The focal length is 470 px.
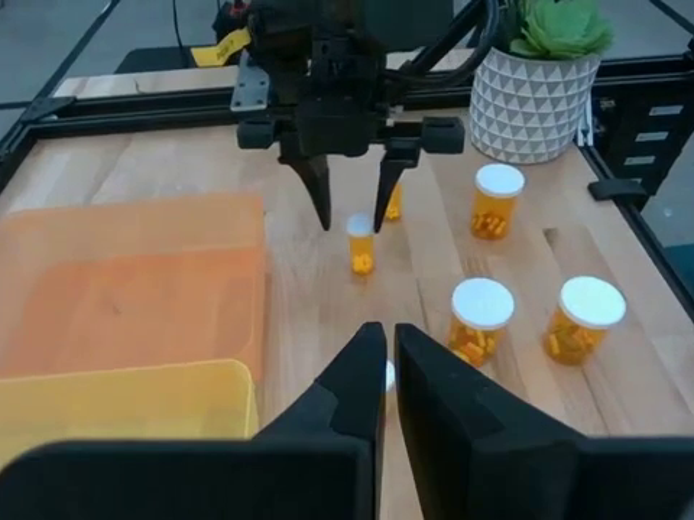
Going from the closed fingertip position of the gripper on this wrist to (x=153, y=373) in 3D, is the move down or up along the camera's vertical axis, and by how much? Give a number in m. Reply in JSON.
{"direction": "down", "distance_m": 0.058}

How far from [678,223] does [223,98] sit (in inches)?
65.21

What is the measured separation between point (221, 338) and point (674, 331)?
390mm

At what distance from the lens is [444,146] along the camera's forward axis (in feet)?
1.135

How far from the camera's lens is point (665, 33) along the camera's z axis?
2557 mm

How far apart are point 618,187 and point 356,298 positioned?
12.55 inches

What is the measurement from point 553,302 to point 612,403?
0.326 ft

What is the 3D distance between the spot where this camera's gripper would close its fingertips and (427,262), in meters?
0.360

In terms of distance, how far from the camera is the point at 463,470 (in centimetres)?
6.1

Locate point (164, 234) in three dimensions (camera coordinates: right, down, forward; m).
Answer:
(-0.184, -0.025, 0.470)

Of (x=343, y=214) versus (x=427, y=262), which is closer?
(x=427, y=262)

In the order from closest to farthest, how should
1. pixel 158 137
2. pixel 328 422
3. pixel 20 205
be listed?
pixel 328 422 < pixel 20 205 < pixel 158 137

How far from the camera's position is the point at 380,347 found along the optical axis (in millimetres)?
90

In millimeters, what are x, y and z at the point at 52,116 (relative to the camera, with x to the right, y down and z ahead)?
(-415, -203, 657)

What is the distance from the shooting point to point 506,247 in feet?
1.537

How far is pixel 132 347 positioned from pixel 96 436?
79mm

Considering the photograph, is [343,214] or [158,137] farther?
[158,137]

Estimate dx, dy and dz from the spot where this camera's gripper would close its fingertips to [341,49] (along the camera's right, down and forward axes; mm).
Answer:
(-14, -167, 219)

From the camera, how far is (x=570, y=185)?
1.734 feet

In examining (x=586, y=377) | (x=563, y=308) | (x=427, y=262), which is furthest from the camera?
(x=427, y=262)

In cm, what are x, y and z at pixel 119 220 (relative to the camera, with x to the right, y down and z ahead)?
(-22.1, -3.8, 45.2)

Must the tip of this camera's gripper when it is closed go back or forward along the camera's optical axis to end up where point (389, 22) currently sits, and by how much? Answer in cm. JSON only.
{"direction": "forward", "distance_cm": 15.2}

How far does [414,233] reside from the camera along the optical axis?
0.490 m

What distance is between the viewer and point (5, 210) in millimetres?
546

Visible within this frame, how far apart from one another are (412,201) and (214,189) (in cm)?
23.3

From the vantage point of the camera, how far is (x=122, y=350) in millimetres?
410
